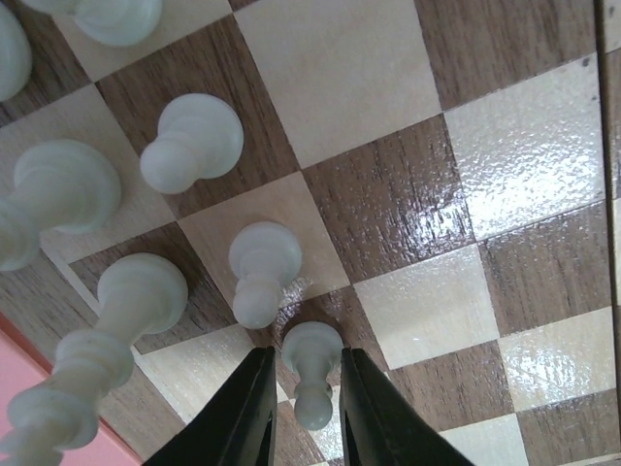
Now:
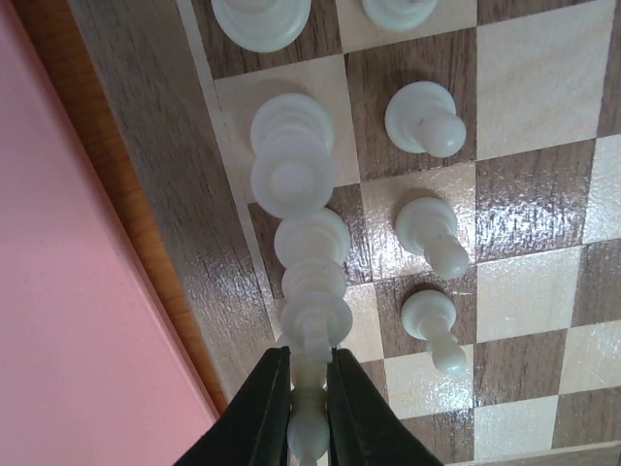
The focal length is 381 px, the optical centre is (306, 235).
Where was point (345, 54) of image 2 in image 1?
[96, 83]
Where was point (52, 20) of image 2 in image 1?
out of view
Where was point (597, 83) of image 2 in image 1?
[416, 46]
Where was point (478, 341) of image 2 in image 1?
[391, 368]
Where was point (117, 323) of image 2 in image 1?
hidden
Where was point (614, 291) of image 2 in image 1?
[541, 289]
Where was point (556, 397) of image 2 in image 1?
[513, 415]
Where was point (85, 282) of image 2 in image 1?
out of view
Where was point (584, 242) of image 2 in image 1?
[478, 238]
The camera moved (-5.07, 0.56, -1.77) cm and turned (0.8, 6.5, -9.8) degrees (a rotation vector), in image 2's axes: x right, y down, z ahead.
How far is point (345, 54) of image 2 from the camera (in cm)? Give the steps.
Same point in image 1: (96, 83)
Lens distortion: small
With the camera's turn undone = (96, 83) rotated by (-0.8, -6.5, 9.8) degrees = (69, 40)
Parallax in x = 69 − 345 = -276 px
Pixels from centre = 69 − 306 = -237 px
Depth = (focal length × move right − pixels from centre × move ahead) / parallax = (381 × (-5.07) − (-237) × (-1.77)) / (-276) = (-1931.67 − 419.49) / (-276) = -2351.16 / (-276) = 8.5 cm
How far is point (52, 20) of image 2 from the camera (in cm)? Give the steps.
Same point in image 1: out of view, so can't triangulate
Depth by eye ≈ 10.0 cm
